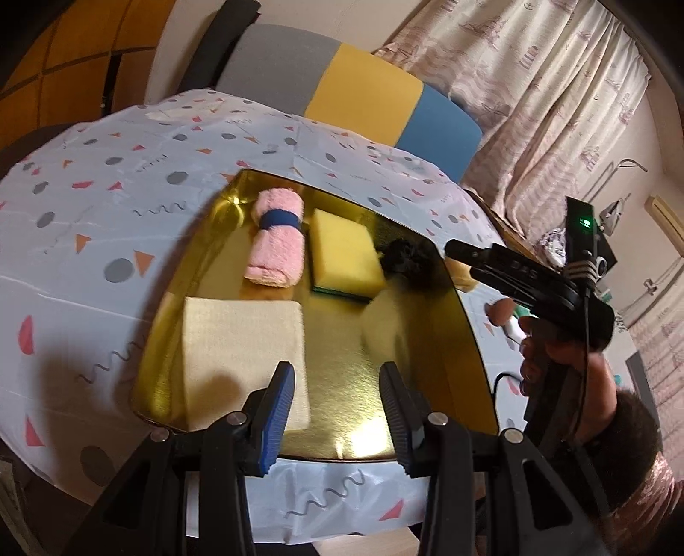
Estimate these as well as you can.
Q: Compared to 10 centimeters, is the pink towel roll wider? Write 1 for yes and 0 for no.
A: 0
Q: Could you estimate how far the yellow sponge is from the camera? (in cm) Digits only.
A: 25.5
